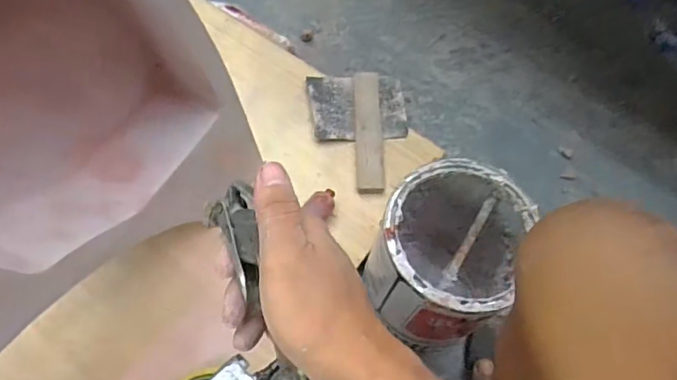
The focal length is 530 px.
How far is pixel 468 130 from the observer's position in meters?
0.867

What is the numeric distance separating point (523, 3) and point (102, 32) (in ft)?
2.432

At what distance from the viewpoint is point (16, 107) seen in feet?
1.457

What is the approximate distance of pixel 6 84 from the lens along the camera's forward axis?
1.404 feet

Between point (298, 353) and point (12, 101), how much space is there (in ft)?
1.108

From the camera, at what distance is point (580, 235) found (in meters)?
0.323

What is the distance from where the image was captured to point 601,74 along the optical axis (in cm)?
90.2

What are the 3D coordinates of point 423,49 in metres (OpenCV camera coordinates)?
(0.150, -0.247, 0.934)

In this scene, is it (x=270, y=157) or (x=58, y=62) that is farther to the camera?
(x=270, y=157)

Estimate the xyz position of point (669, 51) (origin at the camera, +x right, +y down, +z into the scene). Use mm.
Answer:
(559, -234, 899)

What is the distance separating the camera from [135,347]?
65.3 centimetres

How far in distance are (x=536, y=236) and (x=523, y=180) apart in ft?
1.705

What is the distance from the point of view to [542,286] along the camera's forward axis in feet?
1.081

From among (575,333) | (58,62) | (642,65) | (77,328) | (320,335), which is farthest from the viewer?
(642,65)

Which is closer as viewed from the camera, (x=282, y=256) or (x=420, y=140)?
(x=282, y=256)

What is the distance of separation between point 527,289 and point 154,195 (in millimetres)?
370

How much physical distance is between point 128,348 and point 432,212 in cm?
42.4

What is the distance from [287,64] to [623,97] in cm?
55.4

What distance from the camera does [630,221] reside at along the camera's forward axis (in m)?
0.314

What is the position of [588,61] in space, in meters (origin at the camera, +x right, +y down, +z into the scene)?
(0.430, -0.221, 0.914)

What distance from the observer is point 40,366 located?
659 millimetres

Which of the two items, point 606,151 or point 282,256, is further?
point 606,151

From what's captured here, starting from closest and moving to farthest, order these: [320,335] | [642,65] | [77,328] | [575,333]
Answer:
[320,335], [575,333], [77,328], [642,65]
